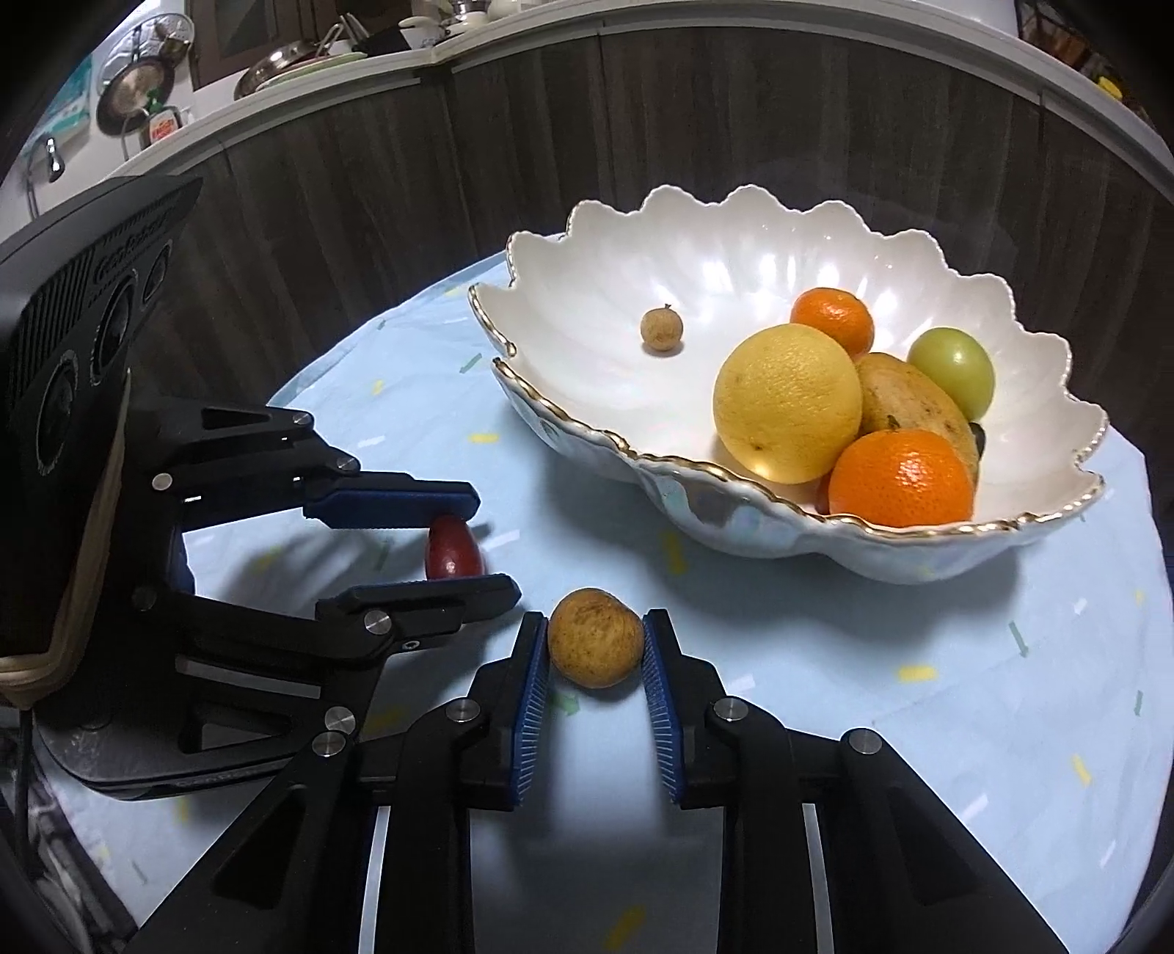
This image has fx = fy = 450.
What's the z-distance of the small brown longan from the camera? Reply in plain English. Maybe 207 millimeters.
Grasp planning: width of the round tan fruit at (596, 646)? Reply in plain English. Around 26 millimeters, I'd say.
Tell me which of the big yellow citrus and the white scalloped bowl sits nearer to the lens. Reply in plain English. The white scalloped bowl is nearer.
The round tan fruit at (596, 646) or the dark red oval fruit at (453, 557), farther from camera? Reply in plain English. The dark red oval fruit is more distant.
